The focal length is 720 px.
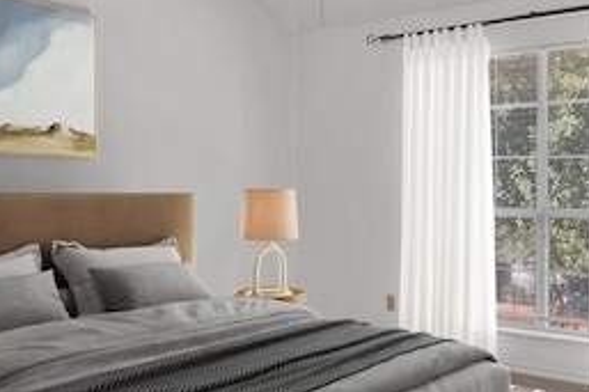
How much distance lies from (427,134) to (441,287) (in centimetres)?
108

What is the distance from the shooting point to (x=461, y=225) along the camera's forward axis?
485 cm

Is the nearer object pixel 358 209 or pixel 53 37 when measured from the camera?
pixel 53 37

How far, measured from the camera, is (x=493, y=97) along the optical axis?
4.94 metres

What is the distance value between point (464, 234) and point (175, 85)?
2.20m

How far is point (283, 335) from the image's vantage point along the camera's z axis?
2943 millimetres

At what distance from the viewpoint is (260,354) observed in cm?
269

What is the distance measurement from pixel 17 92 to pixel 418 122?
2.60m

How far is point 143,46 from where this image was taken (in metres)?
4.71

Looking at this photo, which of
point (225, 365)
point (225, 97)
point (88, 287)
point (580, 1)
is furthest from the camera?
point (225, 97)

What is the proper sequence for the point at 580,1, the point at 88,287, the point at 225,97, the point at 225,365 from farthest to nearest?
1. the point at 225,97
2. the point at 580,1
3. the point at 88,287
4. the point at 225,365

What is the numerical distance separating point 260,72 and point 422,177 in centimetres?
153

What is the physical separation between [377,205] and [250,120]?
1157 millimetres

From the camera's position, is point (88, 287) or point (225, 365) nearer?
point (225, 365)

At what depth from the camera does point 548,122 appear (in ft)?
15.5

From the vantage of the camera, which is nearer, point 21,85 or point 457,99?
point 21,85

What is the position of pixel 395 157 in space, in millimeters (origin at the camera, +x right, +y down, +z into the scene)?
(758, -290, 5311)

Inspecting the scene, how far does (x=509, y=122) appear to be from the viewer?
16.0 feet

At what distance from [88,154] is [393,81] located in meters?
2.25

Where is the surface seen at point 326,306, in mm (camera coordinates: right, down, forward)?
(266, 874, 5723)

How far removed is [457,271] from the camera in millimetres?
4875

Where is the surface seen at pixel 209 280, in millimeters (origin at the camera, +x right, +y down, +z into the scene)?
(-588, 600, 5157)

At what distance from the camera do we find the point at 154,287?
3.68 metres
